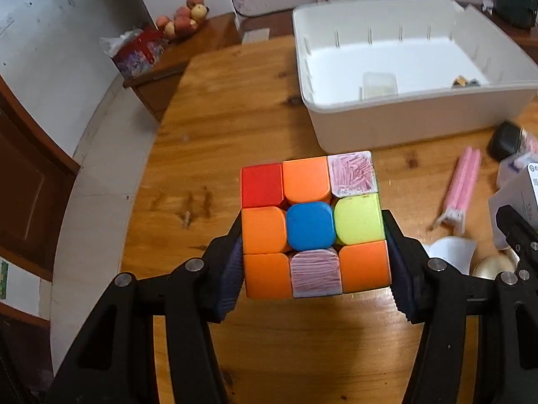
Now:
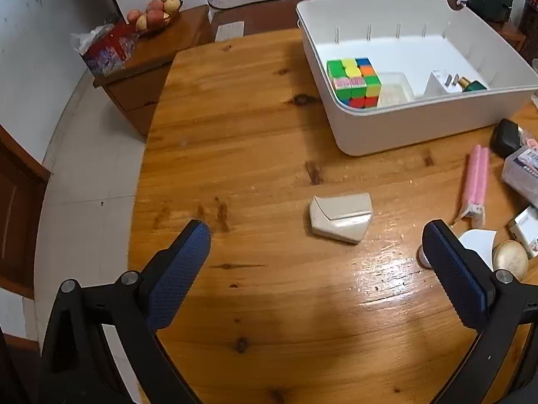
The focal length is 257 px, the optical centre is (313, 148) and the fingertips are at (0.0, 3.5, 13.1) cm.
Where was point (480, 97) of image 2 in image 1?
[470, 94]
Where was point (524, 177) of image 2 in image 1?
[518, 184]
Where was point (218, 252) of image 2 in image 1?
[198, 235]
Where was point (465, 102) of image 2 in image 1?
[452, 99]
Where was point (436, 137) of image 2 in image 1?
[424, 139]
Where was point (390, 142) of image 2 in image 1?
[368, 141]
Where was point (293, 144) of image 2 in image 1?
[279, 141]
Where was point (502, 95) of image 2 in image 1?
[499, 93]
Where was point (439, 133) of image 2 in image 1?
[426, 134]
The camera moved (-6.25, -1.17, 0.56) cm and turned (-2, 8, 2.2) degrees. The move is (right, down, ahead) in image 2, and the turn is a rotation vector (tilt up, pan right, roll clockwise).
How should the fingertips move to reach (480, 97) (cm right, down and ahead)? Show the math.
Same point in image 1: (470, 94)
Lens distortion: too large to triangulate
Depth by eye ~ 23.0 cm
Right of the camera ~ 18.0 cm
Down from the camera ~ -5.6 cm
Offset = (right, down, depth) - fingertips = (18.0, -5.6, 23.0) - (0.0, 3.5, 13.1) = (18.0, -9.1, 9.9) cm
Is that point where the fingertips would close? no
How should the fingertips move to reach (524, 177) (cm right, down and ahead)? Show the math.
Same point in image 1: (518, 184)
Lens distortion: too large to triangulate
Depth by eye ~ 22.0 cm
Right of the camera ~ 24.2 cm
Down from the camera ~ 3.3 cm
Offset = (right, down, depth) - fingertips = (24.2, 3.3, 22.0) - (0.0, 3.5, 13.1) = (24.2, -0.2, 8.9) cm
Is that point where the fingertips would close? no
